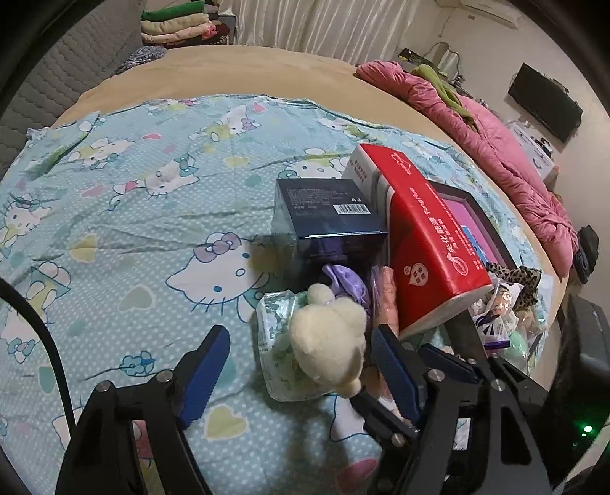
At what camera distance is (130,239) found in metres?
0.177

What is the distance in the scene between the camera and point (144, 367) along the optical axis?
127 millimetres

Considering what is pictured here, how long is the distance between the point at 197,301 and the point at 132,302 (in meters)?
0.057

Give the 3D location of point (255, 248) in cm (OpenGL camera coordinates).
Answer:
(-4.4, 1.7, -21.6)

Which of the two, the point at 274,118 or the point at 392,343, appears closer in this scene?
the point at 392,343

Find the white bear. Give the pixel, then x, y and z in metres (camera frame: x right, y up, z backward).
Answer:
[329, 338], at (0.014, -0.038, -0.119)

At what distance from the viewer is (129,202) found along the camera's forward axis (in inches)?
7.70

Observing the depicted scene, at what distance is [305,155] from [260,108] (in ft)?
0.567

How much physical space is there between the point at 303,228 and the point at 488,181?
0.791 m

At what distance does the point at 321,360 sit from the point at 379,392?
0.299 ft

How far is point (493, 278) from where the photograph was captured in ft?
0.749

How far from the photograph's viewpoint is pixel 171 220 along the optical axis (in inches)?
7.92

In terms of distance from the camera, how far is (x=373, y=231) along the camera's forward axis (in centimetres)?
16.8

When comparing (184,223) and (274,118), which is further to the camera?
(274,118)

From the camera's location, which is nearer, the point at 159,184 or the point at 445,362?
the point at 445,362

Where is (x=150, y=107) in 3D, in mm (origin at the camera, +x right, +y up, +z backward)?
(-302, 317, -310)

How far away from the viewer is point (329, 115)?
41.7 cm

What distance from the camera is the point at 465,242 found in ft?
0.522
